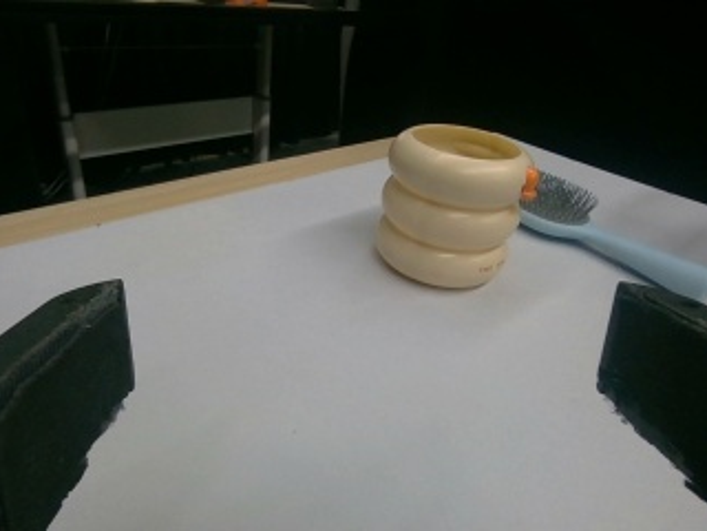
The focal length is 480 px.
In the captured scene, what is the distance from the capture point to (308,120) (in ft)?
8.21

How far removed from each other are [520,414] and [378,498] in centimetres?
10.0

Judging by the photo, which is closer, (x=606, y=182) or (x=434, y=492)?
(x=434, y=492)

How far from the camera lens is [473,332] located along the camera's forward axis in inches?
12.78

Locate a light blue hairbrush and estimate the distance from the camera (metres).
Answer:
[604, 235], 0.441 metres

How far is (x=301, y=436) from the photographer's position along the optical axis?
0.765 feet

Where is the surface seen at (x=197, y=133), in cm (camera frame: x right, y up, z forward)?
(-58.2, 49.1, 175.3)

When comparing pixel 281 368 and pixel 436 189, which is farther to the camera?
pixel 436 189

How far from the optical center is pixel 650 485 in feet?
0.79

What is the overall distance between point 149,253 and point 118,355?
294mm

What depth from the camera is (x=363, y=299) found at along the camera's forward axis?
338 mm

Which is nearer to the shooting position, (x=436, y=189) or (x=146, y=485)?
(x=146, y=485)

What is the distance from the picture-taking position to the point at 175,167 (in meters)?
2.08

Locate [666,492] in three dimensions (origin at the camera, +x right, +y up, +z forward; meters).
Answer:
(0.151, -0.110, 0.240)

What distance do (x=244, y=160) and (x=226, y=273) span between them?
6.549ft

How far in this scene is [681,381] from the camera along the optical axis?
3.03 inches

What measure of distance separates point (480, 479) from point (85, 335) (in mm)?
208

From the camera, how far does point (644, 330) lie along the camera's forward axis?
8.4 cm
